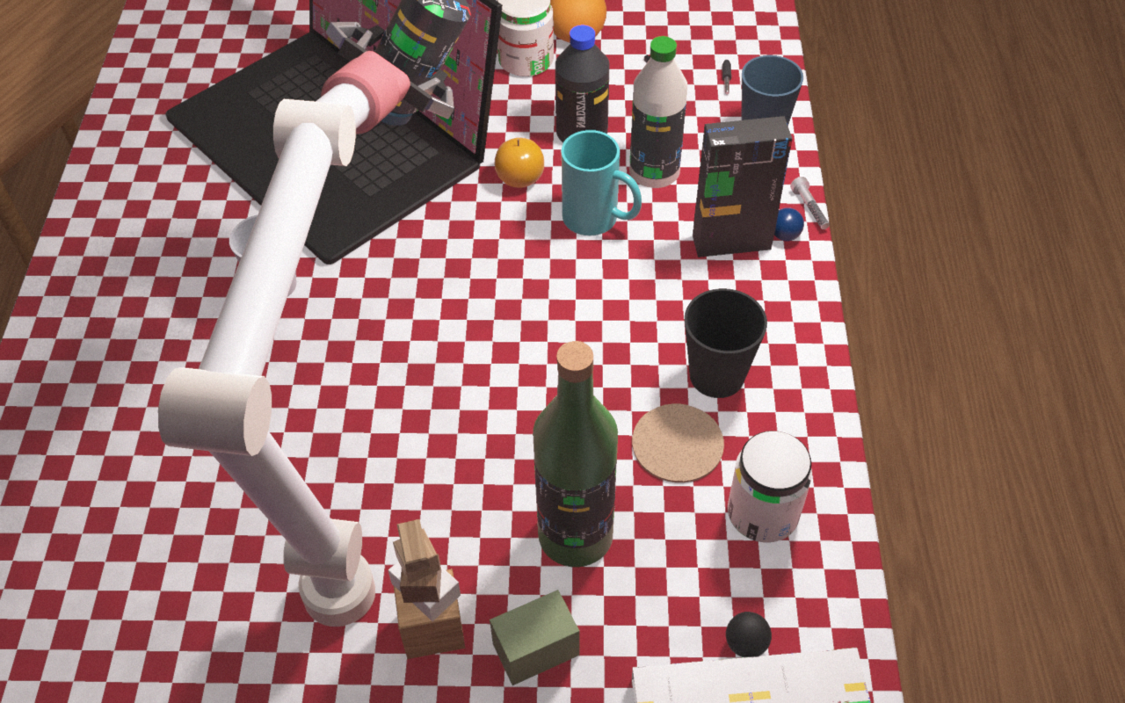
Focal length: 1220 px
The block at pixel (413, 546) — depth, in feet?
3.4 ft.
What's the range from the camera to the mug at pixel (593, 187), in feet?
4.6 ft.
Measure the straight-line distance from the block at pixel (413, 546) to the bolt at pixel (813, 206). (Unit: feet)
2.3 ft.
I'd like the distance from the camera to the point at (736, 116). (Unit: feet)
5.3 ft.
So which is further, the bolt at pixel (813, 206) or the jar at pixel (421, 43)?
The bolt.
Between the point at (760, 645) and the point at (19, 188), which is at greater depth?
The point at (19, 188).
